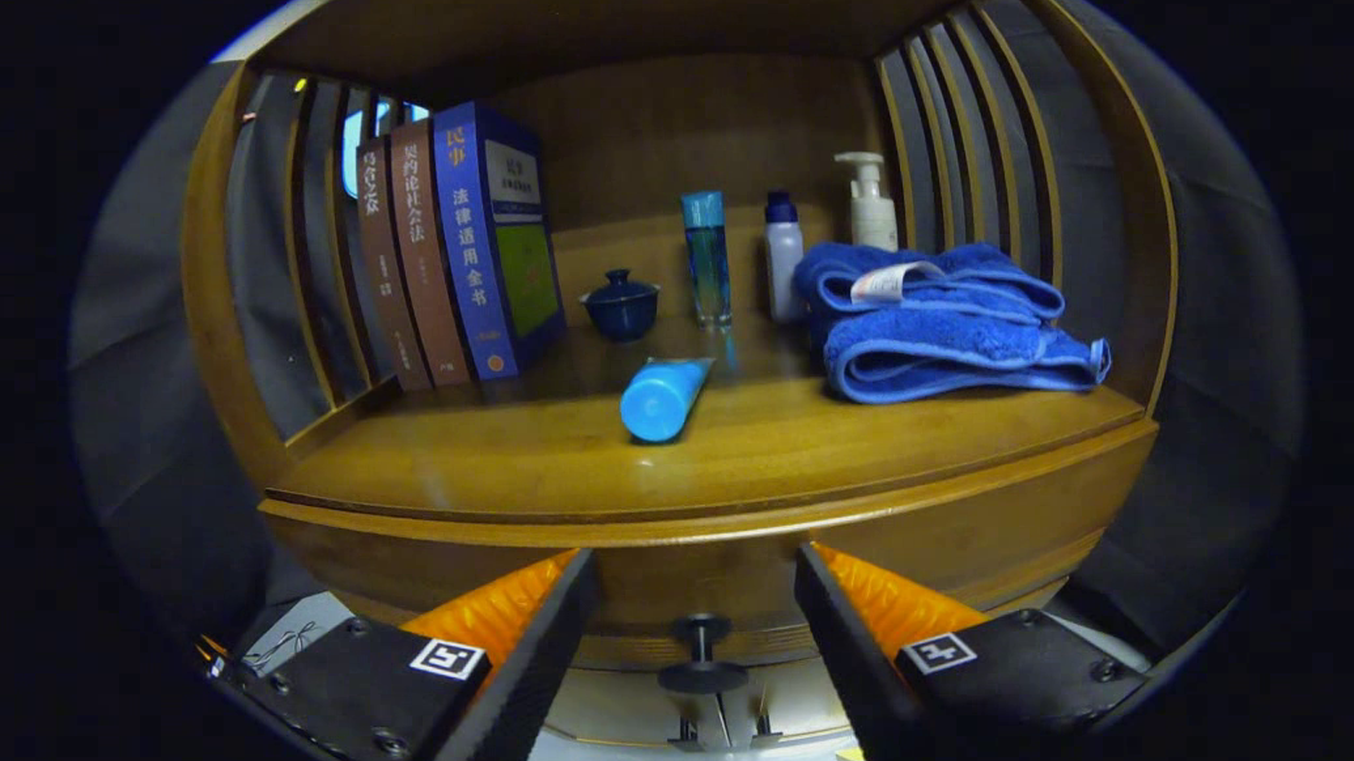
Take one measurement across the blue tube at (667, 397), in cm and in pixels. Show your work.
Real size ≈ 3.2 cm
Opposite edges: (630, 382), (693, 408)
Size in pixels = √((693 - 630)² + (408 - 382)²) = 68 px
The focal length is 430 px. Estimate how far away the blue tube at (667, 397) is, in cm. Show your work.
Depth = focal length · real size / size in pixels = 430 · 3.2 / 68 = 20.2 cm
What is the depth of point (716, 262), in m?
0.370
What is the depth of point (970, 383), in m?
0.199
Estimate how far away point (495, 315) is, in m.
0.314
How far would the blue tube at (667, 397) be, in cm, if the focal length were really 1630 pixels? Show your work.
Depth = focal length · real size / size in pixels = 1630 · 3.2 / 68 = 76.7 cm
